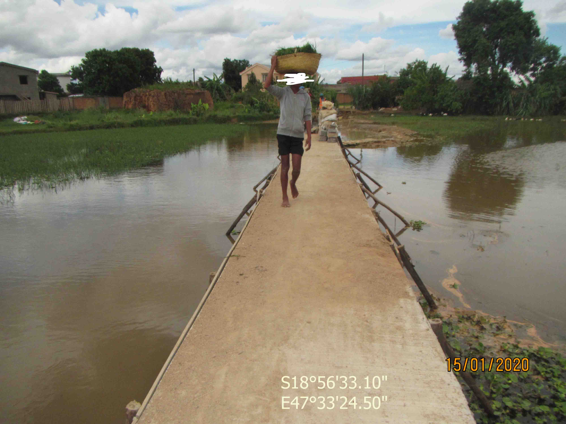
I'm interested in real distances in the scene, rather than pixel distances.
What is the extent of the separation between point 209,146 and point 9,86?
74.8 feet

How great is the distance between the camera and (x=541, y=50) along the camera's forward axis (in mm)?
29188

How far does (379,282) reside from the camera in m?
2.45

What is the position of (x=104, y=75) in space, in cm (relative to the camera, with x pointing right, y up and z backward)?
(-1489, 1142, -3253)

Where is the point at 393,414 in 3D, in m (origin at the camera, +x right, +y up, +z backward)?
(0.41, -0.75, -1.46)

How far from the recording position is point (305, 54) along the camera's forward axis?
447cm

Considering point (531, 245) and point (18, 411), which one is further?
point (531, 245)

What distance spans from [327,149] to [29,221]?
613 cm

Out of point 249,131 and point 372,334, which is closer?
point 372,334

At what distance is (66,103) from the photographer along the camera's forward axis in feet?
86.7

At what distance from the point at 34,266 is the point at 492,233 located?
5.39 m

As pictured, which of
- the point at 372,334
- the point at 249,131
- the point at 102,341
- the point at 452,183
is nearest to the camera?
the point at 372,334

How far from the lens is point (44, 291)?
3717 millimetres

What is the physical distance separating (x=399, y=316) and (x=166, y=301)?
225 cm

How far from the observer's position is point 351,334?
193cm

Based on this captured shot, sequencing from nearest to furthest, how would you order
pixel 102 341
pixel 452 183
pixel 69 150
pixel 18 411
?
pixel 18 411
pixel 102 341
pixel 452 183
pixel 69 150

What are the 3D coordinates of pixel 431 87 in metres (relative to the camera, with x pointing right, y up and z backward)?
(11.60, 9.72, -30.44)

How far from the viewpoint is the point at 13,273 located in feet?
13.3

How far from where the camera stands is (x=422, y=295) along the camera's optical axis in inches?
138

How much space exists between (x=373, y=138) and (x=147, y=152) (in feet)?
28.0

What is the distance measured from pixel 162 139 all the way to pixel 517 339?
14865 millimetres

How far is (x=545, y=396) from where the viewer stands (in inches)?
85.6

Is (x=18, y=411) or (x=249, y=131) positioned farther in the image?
(x=249, y=131)
